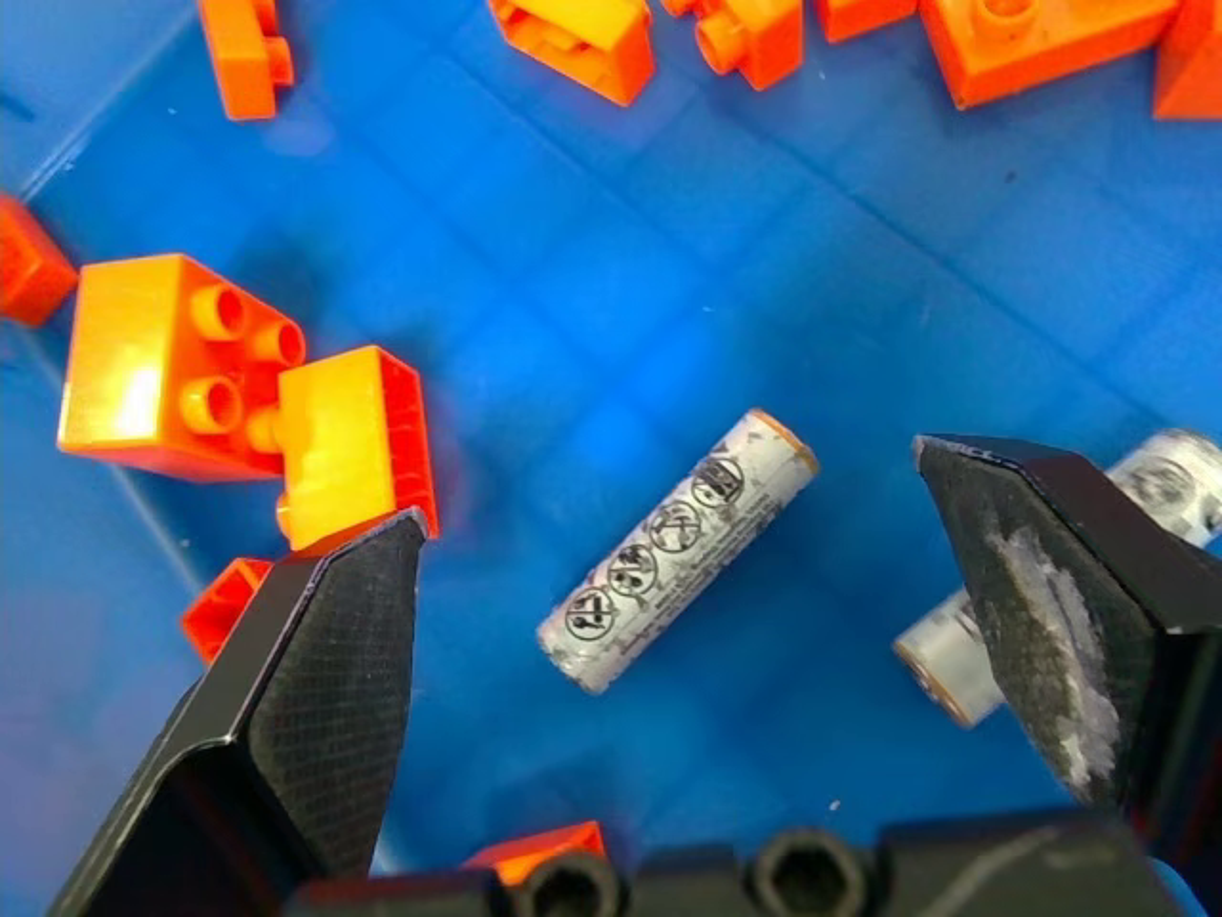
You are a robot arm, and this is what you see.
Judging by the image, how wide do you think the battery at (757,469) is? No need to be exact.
14mm
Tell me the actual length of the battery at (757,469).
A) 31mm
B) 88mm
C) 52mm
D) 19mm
C
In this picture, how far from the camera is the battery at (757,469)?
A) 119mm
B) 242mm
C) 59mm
A
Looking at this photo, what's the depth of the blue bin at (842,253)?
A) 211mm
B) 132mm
B
